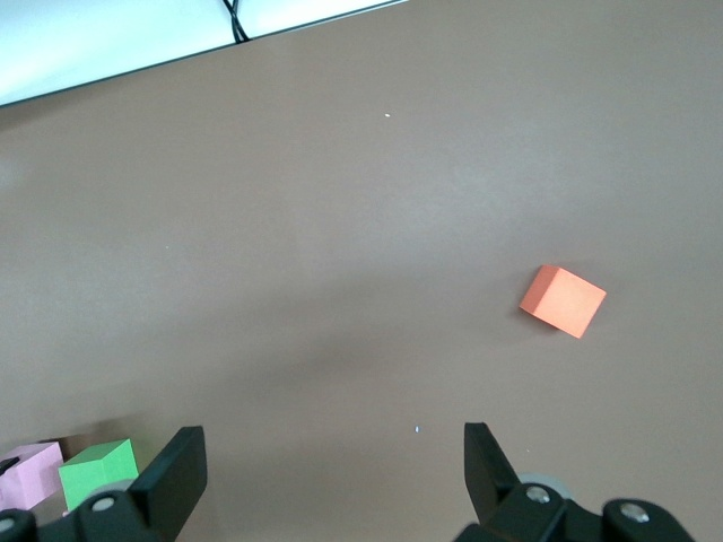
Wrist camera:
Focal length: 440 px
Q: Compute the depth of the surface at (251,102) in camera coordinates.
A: 0.560 m
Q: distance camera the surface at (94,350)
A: 0.603 m
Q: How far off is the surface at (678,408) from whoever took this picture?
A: 0.545 m
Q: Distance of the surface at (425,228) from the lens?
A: 0.554 m
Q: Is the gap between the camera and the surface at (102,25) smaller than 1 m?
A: yes
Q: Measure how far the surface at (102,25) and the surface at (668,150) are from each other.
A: 0.718 m
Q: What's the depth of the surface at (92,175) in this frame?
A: 0.585 m
